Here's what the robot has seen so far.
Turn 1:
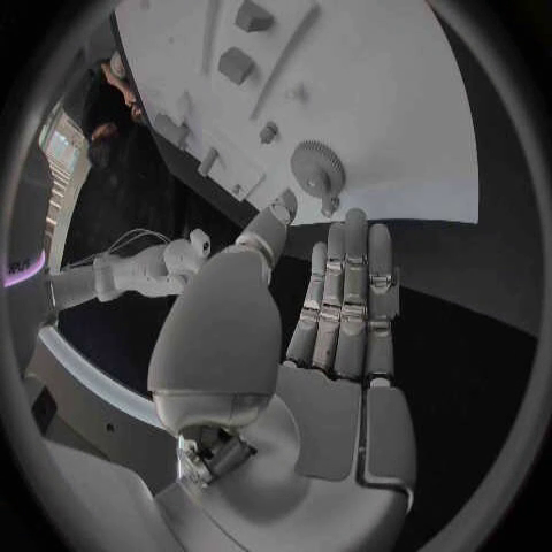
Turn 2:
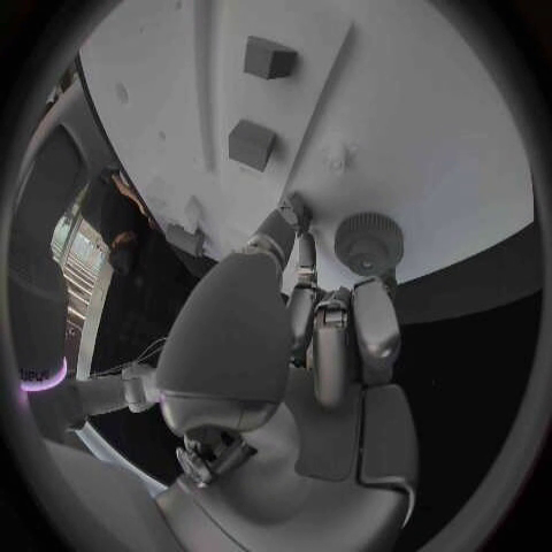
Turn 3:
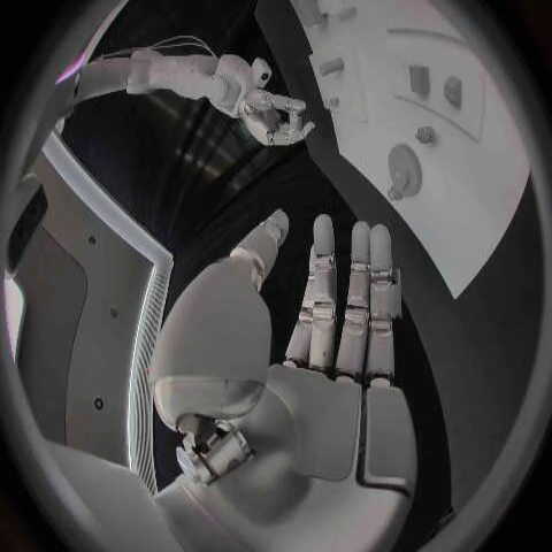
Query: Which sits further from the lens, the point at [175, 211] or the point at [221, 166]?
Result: the point at [175, 211]
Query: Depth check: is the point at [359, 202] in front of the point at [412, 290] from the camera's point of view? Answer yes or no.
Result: no
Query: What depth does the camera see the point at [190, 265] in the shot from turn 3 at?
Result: 129.4 cm
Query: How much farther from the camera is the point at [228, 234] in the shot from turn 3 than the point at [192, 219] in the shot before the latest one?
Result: 91.9 cm
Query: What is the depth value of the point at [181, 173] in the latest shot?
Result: 107.4 cm
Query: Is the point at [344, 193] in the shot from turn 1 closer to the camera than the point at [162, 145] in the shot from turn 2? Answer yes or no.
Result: no
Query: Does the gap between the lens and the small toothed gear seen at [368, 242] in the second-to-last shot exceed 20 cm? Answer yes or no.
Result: no
